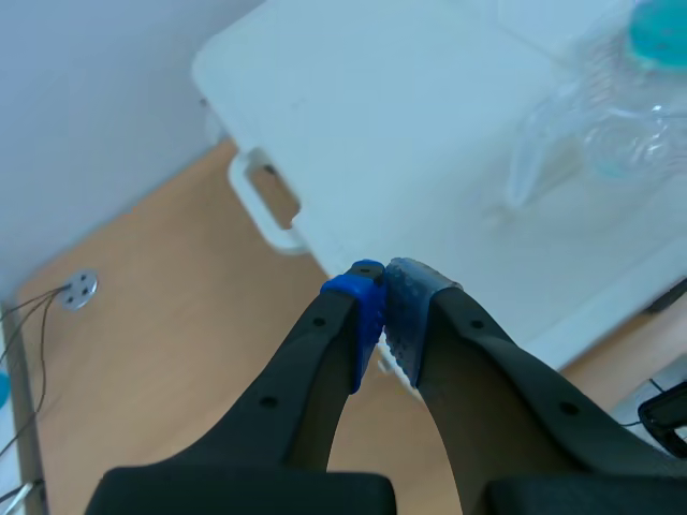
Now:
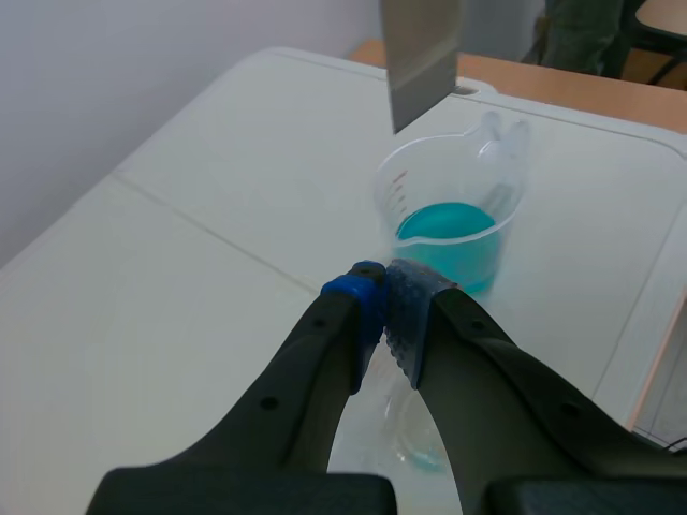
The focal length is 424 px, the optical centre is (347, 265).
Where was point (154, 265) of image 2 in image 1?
[380, 26]
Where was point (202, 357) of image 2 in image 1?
[418, 93]
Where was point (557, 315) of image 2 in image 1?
out of view
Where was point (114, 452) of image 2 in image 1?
[341, 140]
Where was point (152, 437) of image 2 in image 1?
[372, 136]
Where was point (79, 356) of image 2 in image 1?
[315, 80]
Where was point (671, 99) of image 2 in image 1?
out of view
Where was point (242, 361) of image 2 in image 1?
[452, 99]
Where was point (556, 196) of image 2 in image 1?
out of view
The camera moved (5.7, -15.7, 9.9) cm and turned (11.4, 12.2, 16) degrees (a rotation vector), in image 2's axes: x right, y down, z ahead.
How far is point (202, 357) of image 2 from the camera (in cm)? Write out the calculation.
In image 1: (418, 93)
Lens distortion: small
With the camera's turn undone = (418, 93) rotated by (-11.4, -12.2, -16) degrees = (291, 185)
Disparity in y = 185 − 357 = -172 px
Pixels from centre = 185 − 265 = -80 px
Depth = (focal length × move down − pixels from centre × move ahead) / disparity = (424 × (-15.7) − (-80) × 9.9) / (-172) = (-6656.8 − (-792)) / (-172) = -5864.8 / (-172) = 34.1 cm
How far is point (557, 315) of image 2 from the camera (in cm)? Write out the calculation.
In image 1: out of view, so can't triangulate
Depth ≈ 28.5 cm
